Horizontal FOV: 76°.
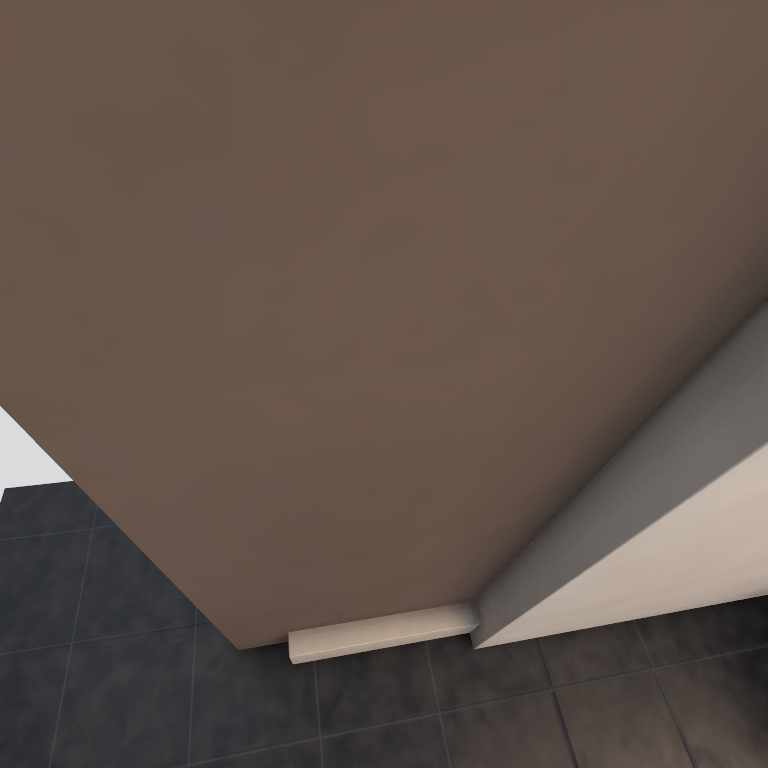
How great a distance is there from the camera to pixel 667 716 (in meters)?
0.920

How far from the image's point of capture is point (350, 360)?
0.928 feet

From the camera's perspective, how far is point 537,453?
43.2cm

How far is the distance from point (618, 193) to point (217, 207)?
0.174 metres

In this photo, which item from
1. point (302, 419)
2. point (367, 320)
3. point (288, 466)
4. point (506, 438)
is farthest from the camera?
point (506, 438)

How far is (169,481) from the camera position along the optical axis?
1.184 feet

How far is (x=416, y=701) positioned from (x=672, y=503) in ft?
2.378

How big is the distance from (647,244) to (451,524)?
381 mm

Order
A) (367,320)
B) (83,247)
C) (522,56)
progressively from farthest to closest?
(367,320) → (83,247) → (522,56)

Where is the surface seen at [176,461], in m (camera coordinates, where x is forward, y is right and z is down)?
(0.340, -0.145, 0.054)

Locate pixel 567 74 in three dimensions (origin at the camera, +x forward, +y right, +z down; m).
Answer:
(0.174, 0.065, -0.110)

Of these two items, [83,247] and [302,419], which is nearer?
[83,247]

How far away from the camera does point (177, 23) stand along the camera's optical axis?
14.3cm

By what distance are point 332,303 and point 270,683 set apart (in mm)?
902

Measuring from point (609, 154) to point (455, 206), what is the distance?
66 mm

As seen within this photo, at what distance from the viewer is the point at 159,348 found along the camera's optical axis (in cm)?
24.9

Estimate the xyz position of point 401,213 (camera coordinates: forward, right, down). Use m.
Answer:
(0.209, 0.007, -0.073)

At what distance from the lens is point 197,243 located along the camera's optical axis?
0.204 m

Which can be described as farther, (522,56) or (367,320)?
(367,320)

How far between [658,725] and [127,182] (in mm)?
1188

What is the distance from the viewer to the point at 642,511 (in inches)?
17.06

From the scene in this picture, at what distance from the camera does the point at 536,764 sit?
86.0 centimetres

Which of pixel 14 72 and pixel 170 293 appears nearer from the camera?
pixel 14 72
